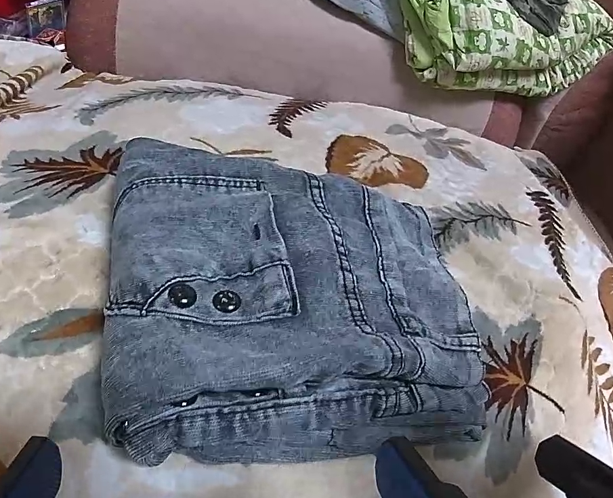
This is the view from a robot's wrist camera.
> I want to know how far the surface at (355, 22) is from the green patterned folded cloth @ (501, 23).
roughly 0.226 m
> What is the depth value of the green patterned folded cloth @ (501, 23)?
roughly 0.518 m
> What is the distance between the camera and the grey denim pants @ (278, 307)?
roughly 0.208 m
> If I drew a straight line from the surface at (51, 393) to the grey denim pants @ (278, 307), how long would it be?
roughly 0.127 m
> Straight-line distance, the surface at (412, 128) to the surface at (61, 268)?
roughly 0.523 m
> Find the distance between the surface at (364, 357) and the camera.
roughly 0.188 m
